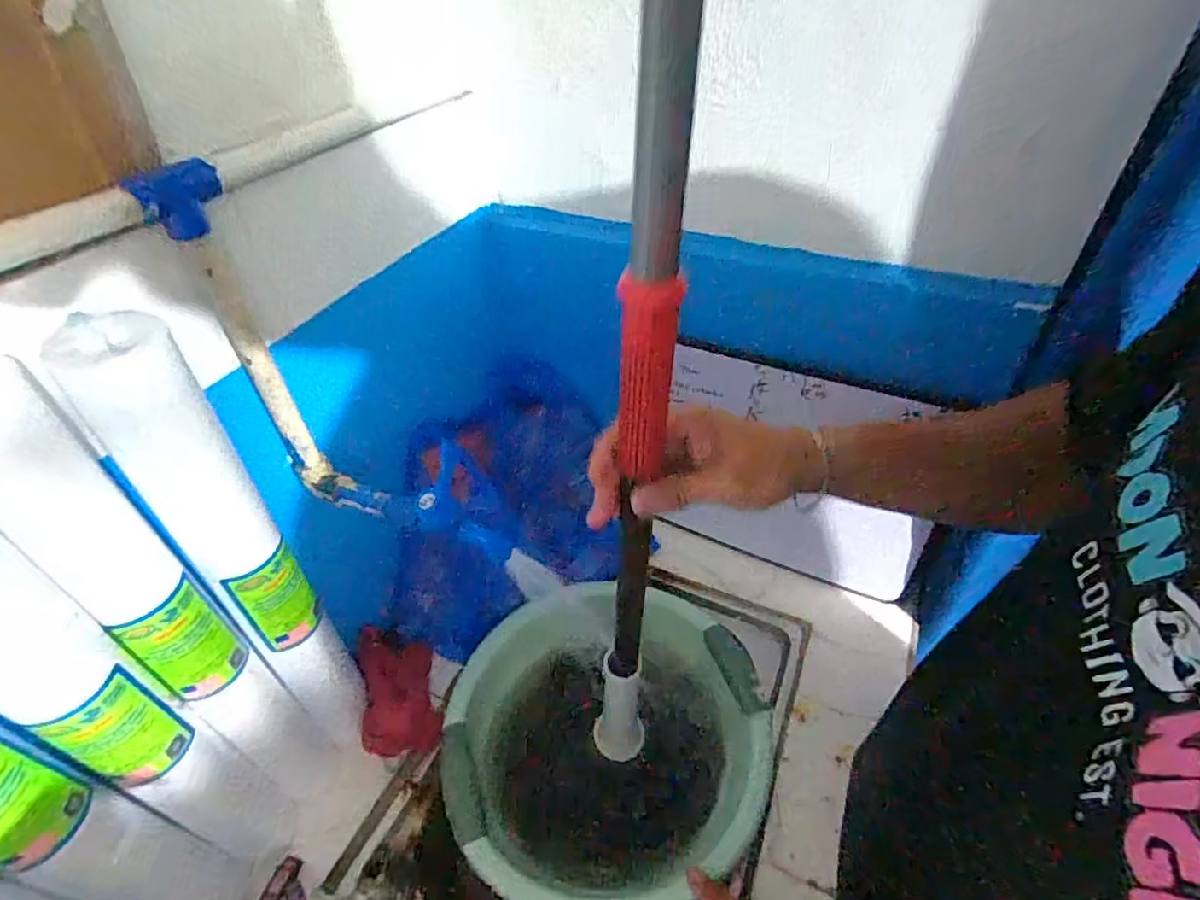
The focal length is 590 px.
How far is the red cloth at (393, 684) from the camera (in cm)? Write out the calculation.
Endpoints: (384, 630), (392, 758)
Real span ≈ 14.6 cm
Span in pixels = √((392 - 384)² + (758 - 630)²) = 128 px
Depth = focal length · real span / span in pixels = 590 · 14.6 / 128 = 67.3 cm
